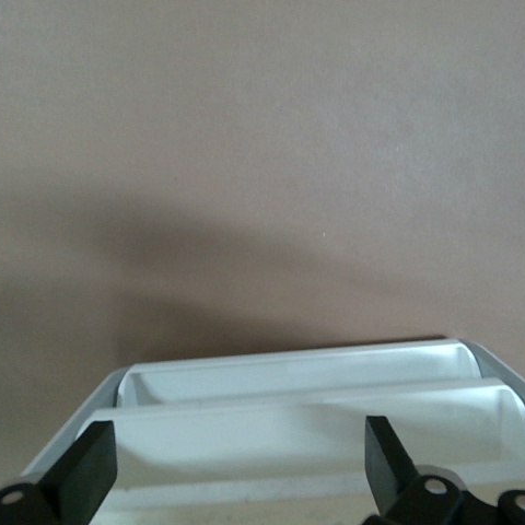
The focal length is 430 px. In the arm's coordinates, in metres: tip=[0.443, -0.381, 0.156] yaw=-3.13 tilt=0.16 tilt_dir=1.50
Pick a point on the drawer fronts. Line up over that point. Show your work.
Drawer fronts: pixel (310, 422)
Where the gripper would land: (258, 296)
Offset right in the picture ≈ 0.032 m
Offset up in the picture ≈ -0.048 m
Picture right, in the arm's axes = (cos(yaw), sin(yaw)) = (cos(-3.13), sin(-3.13)) = (-1.000, -0.012)
Picture up, in the arm's axes = (-sin(yaw), cos(yaw)) = (0.012, -1.000)
Move = offset right * picture right + offset up * picture up = 0.032 * (-1.000, -0.012) + (-0.048) * (0.012, -1.000) = (-0.033, 0.048) m
Goal = tip + move = (0.443, -0.381) + (-0.033, 0.048) = (0.410, -0.333) m
Length of the move = sqrt((-0.033)^2 + 0.048^2) = 0.058 m
Lined up before moving (within 0.02 m)? 0.058 >= 0.02, so no
